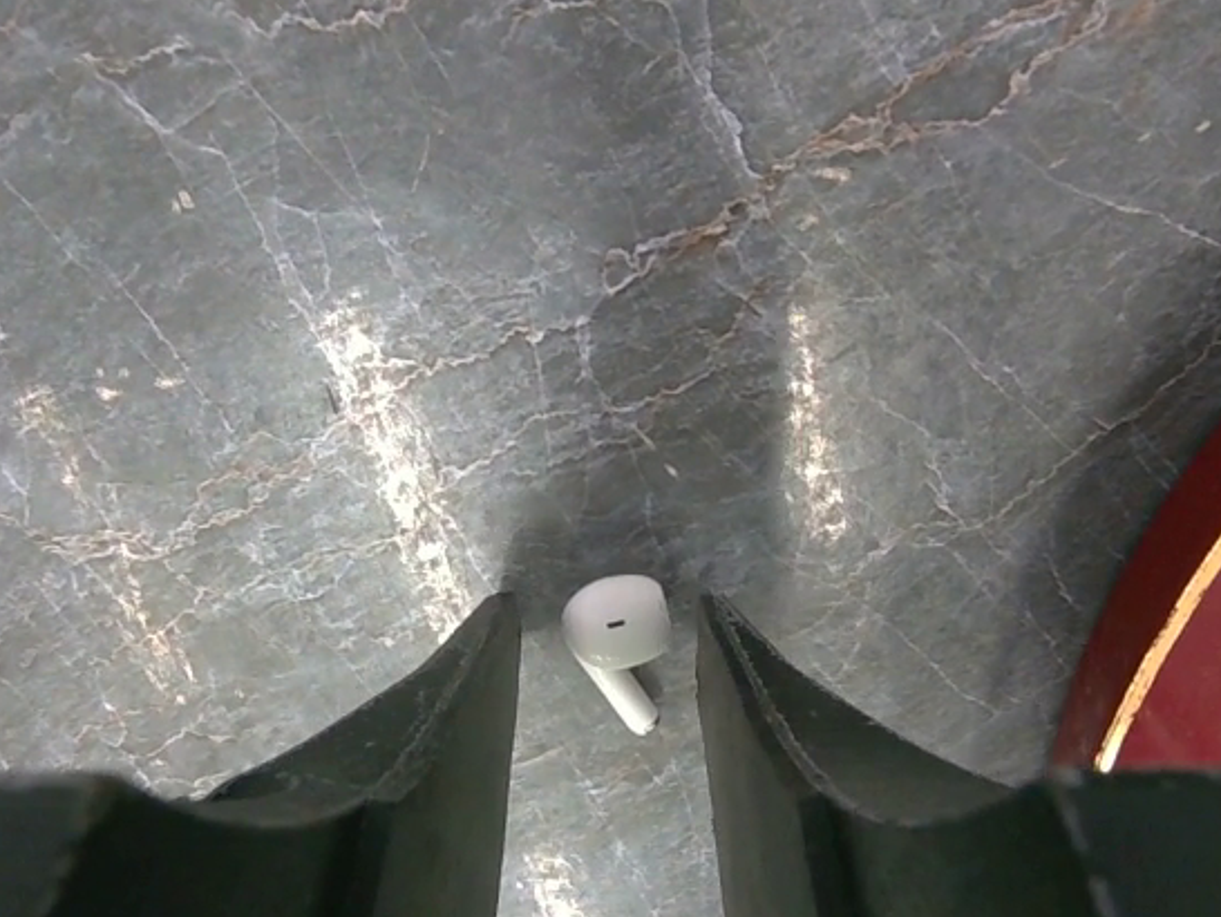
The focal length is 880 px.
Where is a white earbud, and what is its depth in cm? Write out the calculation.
Pixel: (616, 616)
Edges: (573, 655), (660, 655)
Apparent size = 660 - 573 = 87 px
Physical size ≈ 1.5 cm
Distance = focal length × physical size / apparent size = 880 × 1.5 / 87 = 15.2 cm
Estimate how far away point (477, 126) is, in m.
0.126
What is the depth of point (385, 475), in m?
0.145
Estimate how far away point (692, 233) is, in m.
0.130
